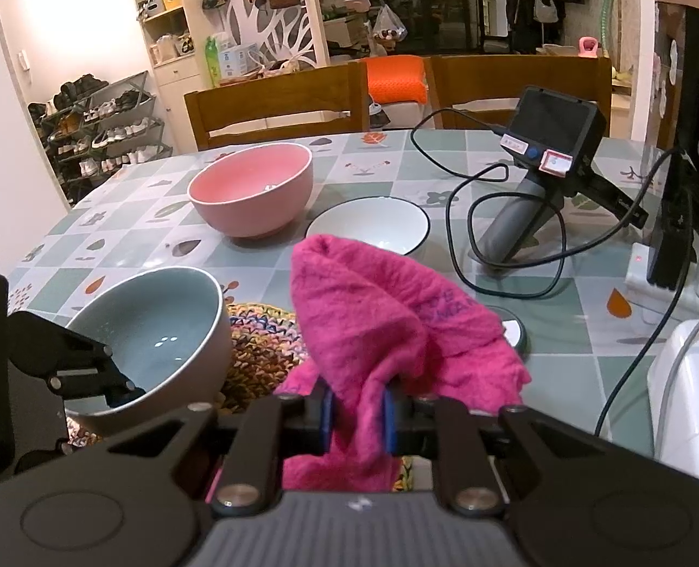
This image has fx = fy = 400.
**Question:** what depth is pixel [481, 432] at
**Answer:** 8 cm

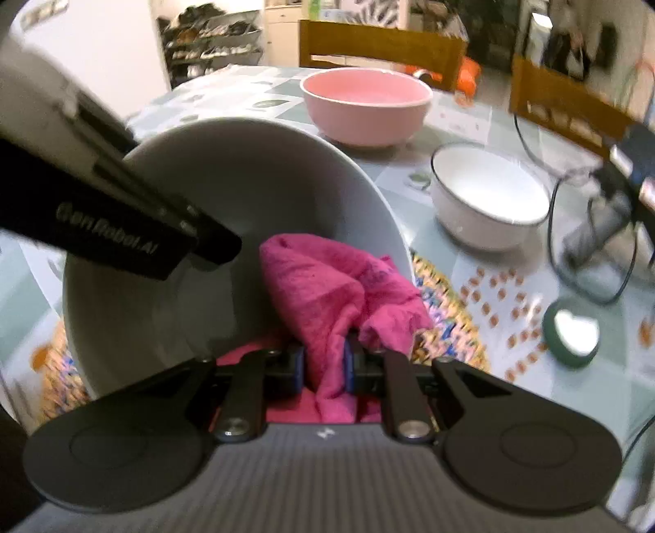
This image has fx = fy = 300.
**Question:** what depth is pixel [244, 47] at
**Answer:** 235 cm

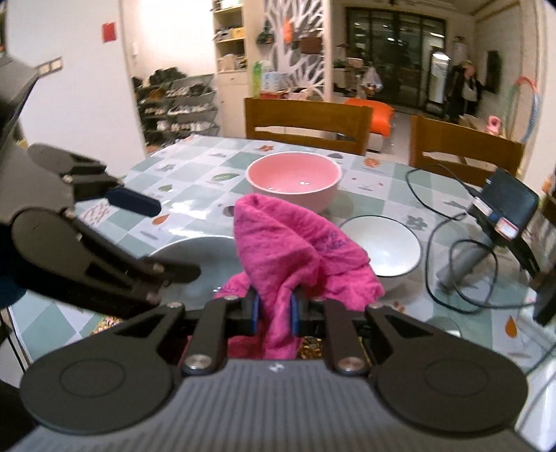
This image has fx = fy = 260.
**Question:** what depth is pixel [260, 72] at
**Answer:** 263 cm

